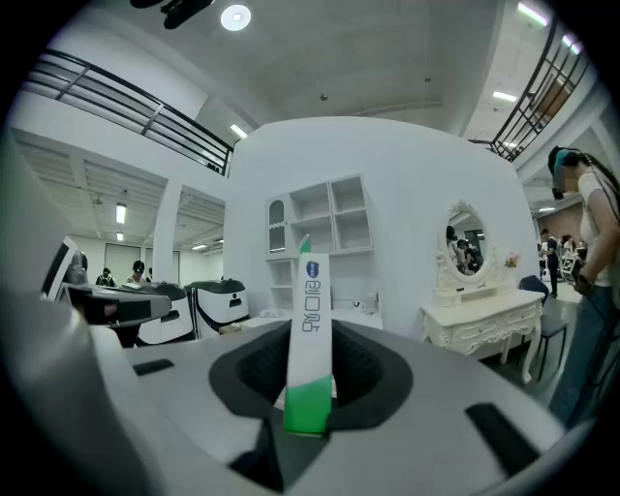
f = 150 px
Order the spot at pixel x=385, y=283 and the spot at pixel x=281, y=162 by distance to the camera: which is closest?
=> the spot at pixel x=385, y=283
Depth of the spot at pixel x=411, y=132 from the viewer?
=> ~1.19 meters
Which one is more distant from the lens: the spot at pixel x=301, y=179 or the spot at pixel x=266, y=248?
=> the spot at pixel x=301, y=179
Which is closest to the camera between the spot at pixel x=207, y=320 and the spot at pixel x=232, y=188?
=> the spot at pixel x=207, y=320
